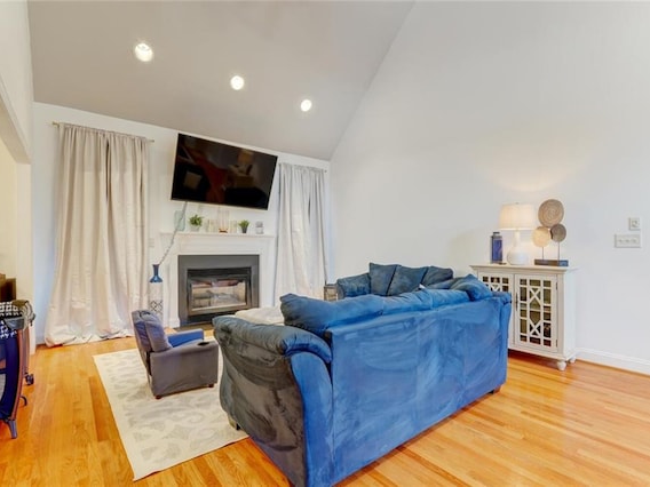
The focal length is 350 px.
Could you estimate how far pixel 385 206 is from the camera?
18.2ft

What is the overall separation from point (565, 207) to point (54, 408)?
15.6 ft

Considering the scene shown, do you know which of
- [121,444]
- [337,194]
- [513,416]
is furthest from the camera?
[337,194]

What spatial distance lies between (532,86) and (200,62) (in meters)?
3.80

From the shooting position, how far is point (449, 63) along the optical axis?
465cm

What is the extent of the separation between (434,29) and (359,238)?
125 inches

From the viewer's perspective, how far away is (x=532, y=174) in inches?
153

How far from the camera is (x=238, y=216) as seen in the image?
18.0ft

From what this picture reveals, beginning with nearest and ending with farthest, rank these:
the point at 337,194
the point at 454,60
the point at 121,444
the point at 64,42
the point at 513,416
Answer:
the point at 121,444 → the point at 513,416 → the point at 64,42 → the point at 454,60 → the point at 337,194

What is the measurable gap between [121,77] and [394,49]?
3745mm

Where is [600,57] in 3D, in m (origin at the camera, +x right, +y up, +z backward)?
(2.59, 1.76, -3.42)

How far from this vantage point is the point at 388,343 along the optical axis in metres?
1.82

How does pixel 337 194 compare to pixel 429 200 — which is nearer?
pixel 429 200

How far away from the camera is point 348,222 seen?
625cm

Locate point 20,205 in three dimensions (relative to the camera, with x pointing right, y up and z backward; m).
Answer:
(-3.23, 0.41, -3.57)

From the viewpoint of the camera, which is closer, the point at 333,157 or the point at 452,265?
the point at 452,265

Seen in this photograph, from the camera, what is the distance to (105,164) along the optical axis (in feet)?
13.6

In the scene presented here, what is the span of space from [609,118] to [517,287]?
178 centimetres

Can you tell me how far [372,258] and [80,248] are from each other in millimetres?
4066

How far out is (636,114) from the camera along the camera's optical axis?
3.23 meters

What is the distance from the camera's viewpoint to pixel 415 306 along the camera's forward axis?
2.05 metres

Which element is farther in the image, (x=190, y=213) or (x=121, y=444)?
(x=190, y=213)

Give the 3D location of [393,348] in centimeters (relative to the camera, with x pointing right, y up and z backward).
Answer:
(35, -55, -184)
